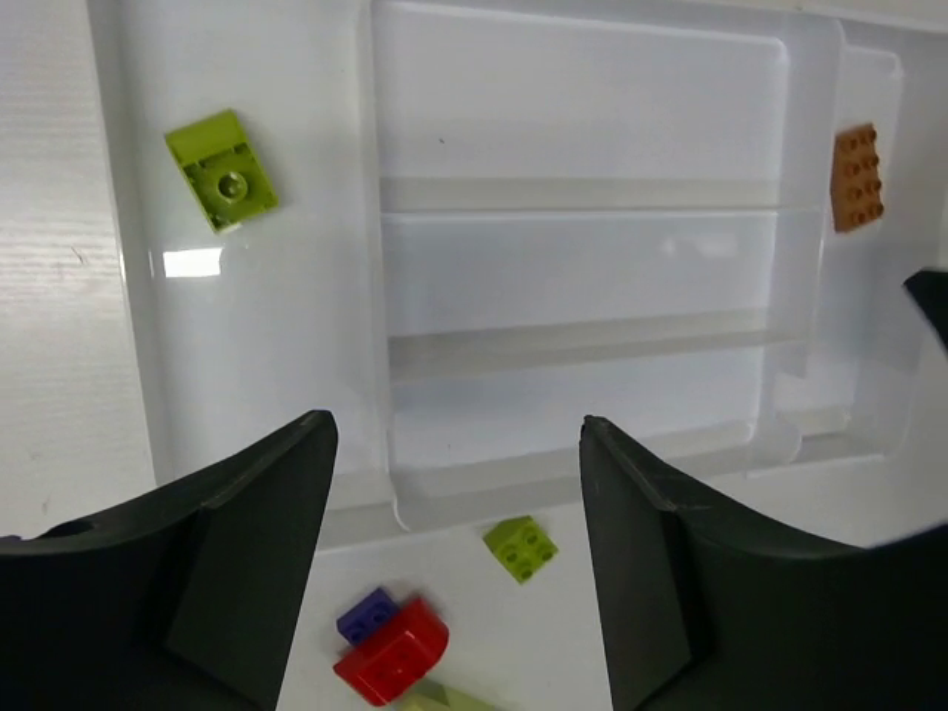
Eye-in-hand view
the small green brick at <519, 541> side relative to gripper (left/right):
right
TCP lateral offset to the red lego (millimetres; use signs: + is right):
-45
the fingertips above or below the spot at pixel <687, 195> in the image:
below
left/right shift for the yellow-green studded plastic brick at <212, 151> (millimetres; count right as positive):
-107
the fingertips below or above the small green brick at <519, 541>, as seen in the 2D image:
above
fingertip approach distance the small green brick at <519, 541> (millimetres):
55
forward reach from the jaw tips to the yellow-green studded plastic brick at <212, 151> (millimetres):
142
